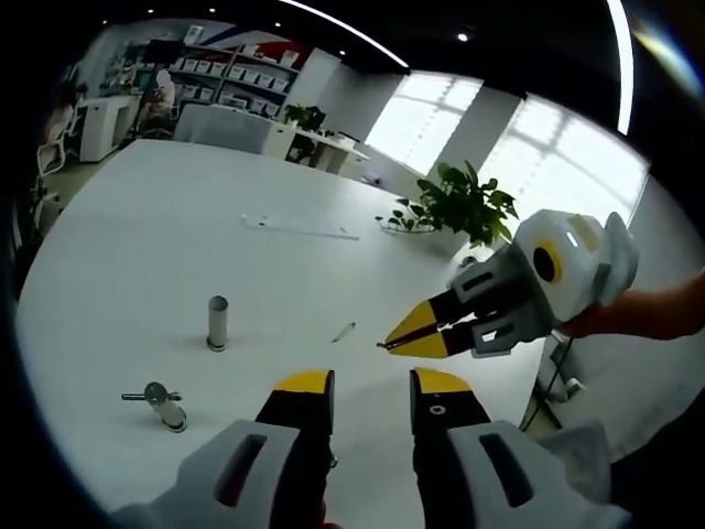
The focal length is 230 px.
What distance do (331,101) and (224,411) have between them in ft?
18.30

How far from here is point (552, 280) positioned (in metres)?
0.11

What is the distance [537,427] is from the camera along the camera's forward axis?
1059 millimetres

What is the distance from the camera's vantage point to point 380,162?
3.55m

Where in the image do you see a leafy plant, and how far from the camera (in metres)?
(463,205), 0.755 metres

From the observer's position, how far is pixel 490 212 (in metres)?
0.74

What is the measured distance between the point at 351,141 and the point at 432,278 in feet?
11.63

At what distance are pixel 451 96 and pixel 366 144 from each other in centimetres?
176.7

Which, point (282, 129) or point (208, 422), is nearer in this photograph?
point (208, 422)

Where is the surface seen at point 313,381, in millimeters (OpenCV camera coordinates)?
(-23, 48, 88)

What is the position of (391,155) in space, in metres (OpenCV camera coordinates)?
(0.382, -1.843, 3.471)

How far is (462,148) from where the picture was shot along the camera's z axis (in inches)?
97.77

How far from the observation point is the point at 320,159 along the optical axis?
330.7 cm

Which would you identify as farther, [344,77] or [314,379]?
[344,77]

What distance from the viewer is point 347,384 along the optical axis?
25.2cm

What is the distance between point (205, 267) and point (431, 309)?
30.0cm

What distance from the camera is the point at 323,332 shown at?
0.986 feet

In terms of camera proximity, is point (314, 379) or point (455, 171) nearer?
point (314, 379)
